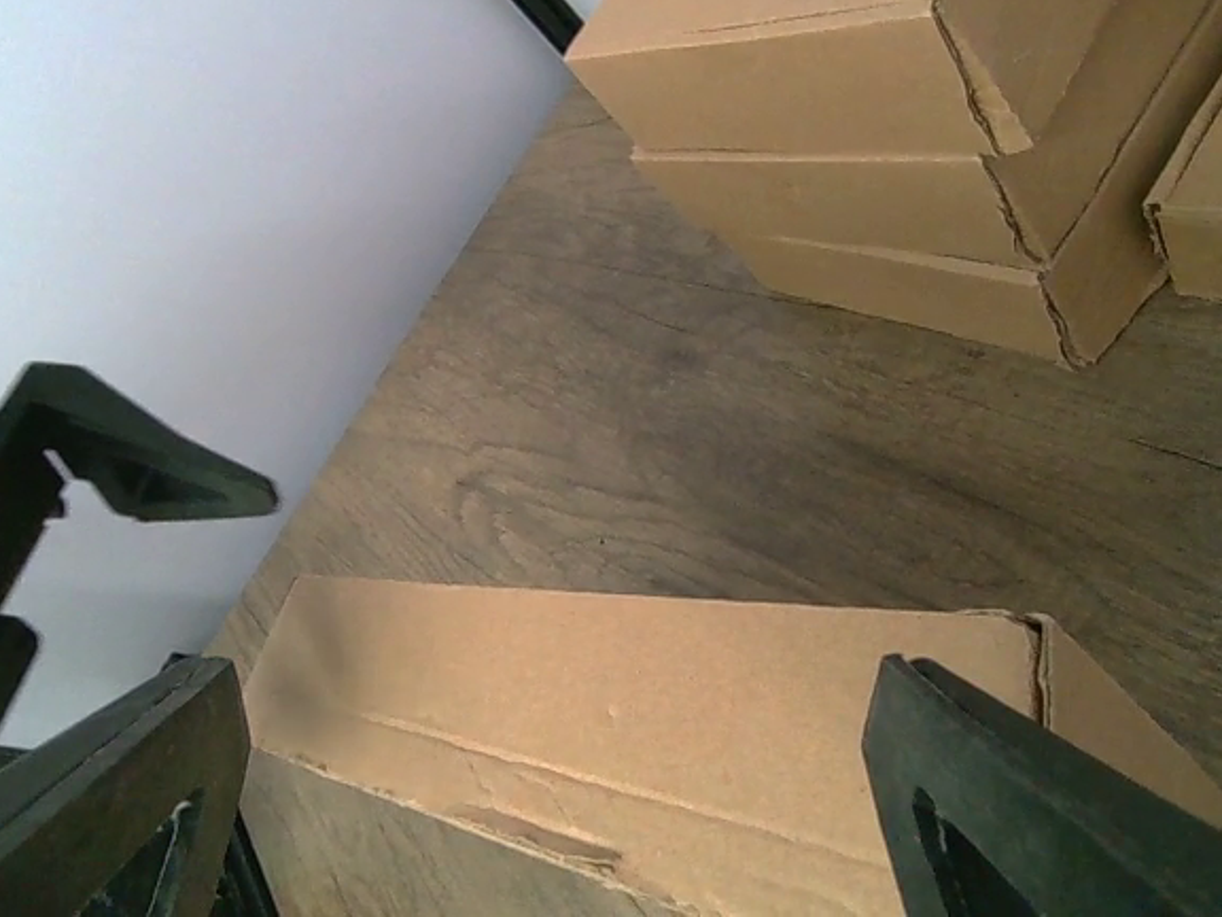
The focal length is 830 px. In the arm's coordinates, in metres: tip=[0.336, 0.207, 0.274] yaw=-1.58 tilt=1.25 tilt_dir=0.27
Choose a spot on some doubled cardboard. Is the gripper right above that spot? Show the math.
Doubled cardboard: at (1186, 206)
Spot straight below the gripper: (847, 839)
Gap right in the picture ≈ 0.120 m
Gap up in the picture ≈ 0.206 m
Picture right, in the arm's axes = (cos(yaw), sin(yaw)) = (cos(-1.58), sin(-1.58)) = (-0.009, -1.000)
Picture up, in the arm's axes = (-sin(yaw), cos(yaw)) = (1.000, -0.009)
Move = gap right · picture right + gap up · picture up = 0.120 · (-0.009, -1.000) + 0.206 · (1.000, -0.009) = (0.205, -0.122) m
New position = tip + move = (0.336, 0.207) + (0.205, -0.122) = (0.541, 0.085) m
Length of the move = √(0.205² + (-0.122)²) = 0.239 m
Lined up (within 0.02 m)? 0.239 ≥ 0.02, so no
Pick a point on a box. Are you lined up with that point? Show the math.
Box: at (828, 26)
Spot straight below the gripper: (847, 839)
Gap right in the picture ≈ 0.052 m (measured in the arm's xy plane; from this camera angle, the point appears left of the landing spot)
Gap up in the picture ≈ 0.217 m
Picture right, in the arm's axes = (cos(yaw), sin(yaw)) = (cos(-1.58), sin(-1.58)) = (-0.009, -1.000)
Picture up, in the arm's axes = (-sin(yaw), cos(yaw)) = (1.000, -0.009)
Move = gap right · picture right + gap up · picture up = 0.052 · (-0.009, -1.000) + 0.217 · (1.000, -0.009) = (0.217, -0.054) m
New position = tip + move = (0.336, 0.207) + (0.217, -0.054) = (0.553, 0.153) m
Length of the move = √(0.217² + (-0.054)²) = 0.224 m
Lined up (within 0.02 m)? 0.224 ≥ 0.02, so no
